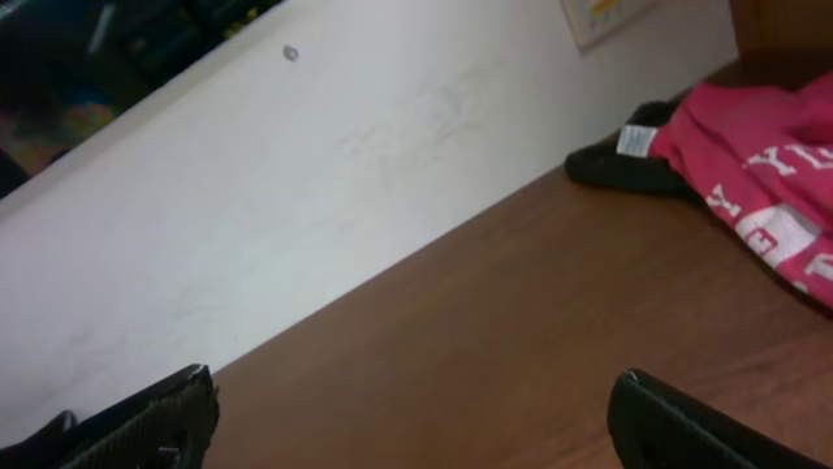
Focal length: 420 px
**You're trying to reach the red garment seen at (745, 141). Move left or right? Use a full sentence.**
To line up with the red garment seen at (745, 141), the gripper must shift right.

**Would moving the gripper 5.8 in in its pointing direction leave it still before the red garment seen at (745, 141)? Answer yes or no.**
yes

